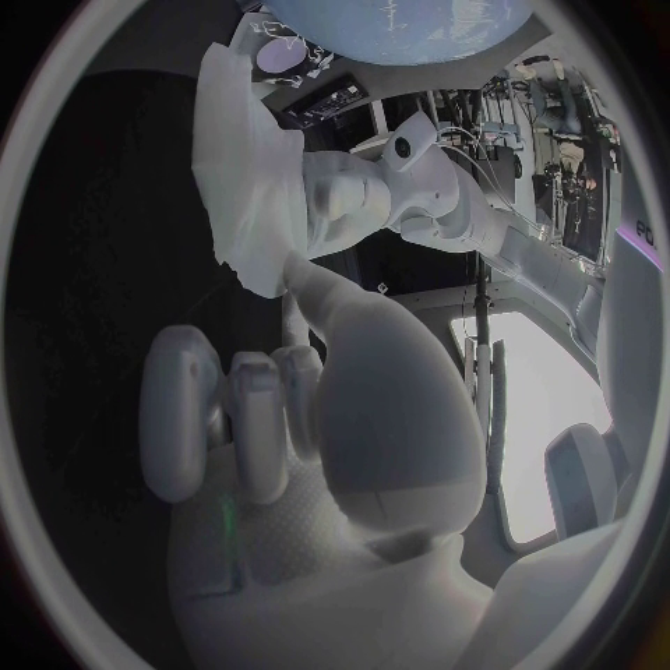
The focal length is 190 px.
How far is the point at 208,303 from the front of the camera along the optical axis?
0.496 meters

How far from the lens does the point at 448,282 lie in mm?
2488

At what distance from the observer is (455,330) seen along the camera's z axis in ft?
5.861

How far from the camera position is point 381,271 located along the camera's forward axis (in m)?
2.839

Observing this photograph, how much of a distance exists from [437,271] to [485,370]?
8.218 ft

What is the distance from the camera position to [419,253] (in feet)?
8.201

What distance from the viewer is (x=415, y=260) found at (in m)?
2.570

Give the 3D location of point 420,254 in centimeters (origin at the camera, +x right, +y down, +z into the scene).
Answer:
(135.4, -94.8, 249.8)

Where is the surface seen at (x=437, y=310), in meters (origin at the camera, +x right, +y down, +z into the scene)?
(1.407, -0.251, 2.202)

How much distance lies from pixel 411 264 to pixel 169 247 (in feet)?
9.426

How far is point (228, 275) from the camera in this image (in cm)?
57.5

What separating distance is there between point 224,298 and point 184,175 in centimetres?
34.4

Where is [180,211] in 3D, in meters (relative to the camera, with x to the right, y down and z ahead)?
(-0.418, -0.278, 0.387)

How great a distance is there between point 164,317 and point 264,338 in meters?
0.422

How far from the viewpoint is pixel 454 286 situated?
2456 millimetres

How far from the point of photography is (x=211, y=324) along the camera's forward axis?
1.652ft

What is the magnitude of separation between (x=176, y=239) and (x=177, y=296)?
0.418 feet
